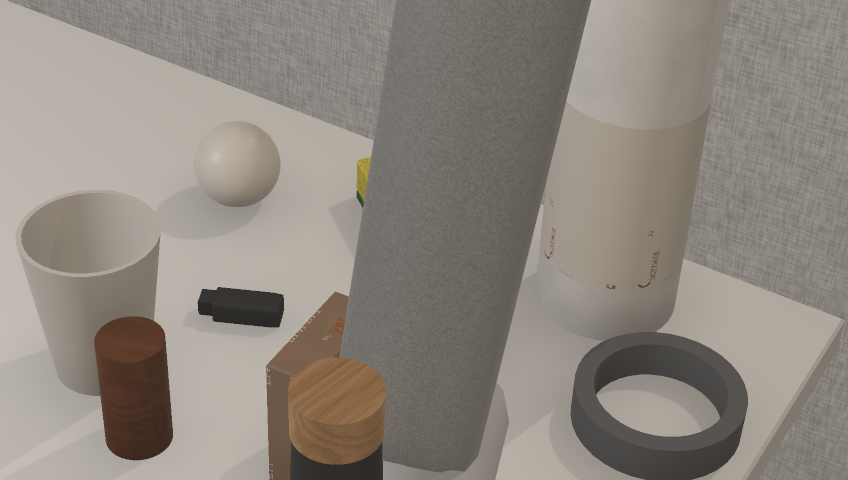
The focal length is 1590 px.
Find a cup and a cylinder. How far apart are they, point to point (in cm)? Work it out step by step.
Cup: pixel (88, 247), depth ~ 91.9 cm
Cylinder: pixel (134, 387), depth ~ 84.0 cm
Gap across the image ~ 8.4 cm
Depth gap = 91.9 - 84.0 = 7.9 cm
Distance = sqrt(gap across the image**2 + depth gap**2) = sqrt(8.4**2 + 7.9**2) = 11.5 cm
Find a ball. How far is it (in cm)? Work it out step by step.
Pixel: (237, 164)
Opposite edges: (194, 164), (280, 164)
Apparent size = 280 - 194 = 86 px
True size ~ 5.6 cm
Distance = focal length * true size / apparent size = 1590 * 5.6 / 86 = 103.5 cm
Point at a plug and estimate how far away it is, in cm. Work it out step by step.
Pixel: (242, 306)
Opposite edges: (198, 302), (283, 311)
Apparent size = sqrt((283 - 198)**2 + (311 - 302)**2) = 85 px
True size ~ 5.2 cm
Distance = focal length * true size / apparent size = 1590 * 5.2 / 85 = 97.3 cm
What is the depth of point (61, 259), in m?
0.913
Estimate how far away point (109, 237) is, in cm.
91.6
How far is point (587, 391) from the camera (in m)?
0.896
